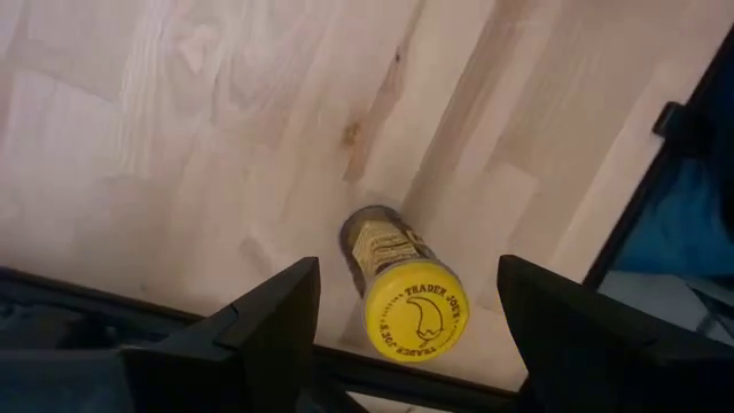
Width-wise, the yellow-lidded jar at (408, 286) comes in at 1.6 inches.
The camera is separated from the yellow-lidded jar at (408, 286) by 6.4 inches.
